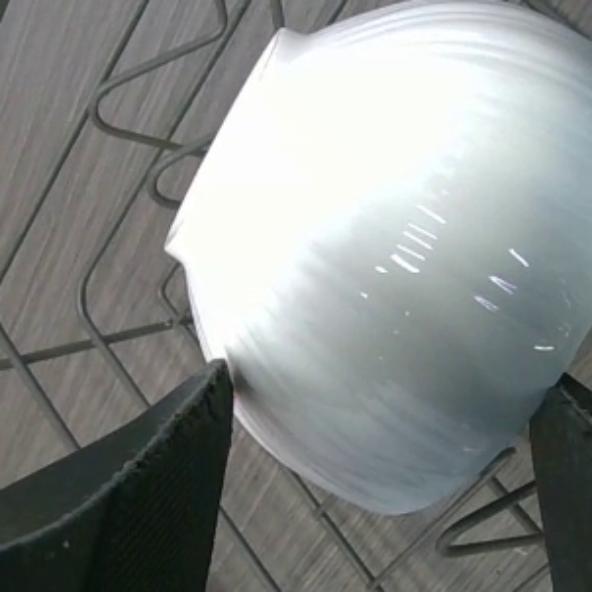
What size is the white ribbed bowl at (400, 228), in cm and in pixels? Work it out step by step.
Real size ≈ 9.2 cm
Edge pixels: (281, 458), (522, 9)
Size in the image = √((522 - 281)² + (458 - 9)²) = 510 px
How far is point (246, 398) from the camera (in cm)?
14.1
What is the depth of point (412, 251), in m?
0.124
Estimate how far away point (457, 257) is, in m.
0.124
